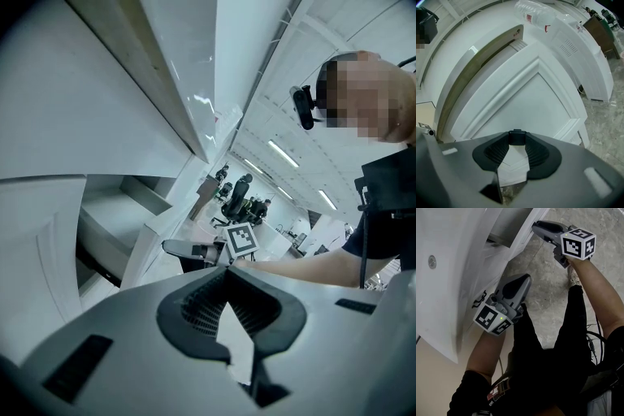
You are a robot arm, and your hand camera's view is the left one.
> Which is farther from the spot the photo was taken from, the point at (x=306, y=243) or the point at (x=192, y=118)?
point at (x=306, y=243)
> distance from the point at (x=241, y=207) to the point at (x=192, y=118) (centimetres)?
216
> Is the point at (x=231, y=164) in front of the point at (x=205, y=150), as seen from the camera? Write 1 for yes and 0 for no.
0
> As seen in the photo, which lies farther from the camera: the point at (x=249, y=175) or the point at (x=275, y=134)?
point at (x=275, y=134)
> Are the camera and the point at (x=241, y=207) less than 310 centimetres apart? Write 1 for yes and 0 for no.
1
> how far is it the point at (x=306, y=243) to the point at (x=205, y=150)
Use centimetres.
758
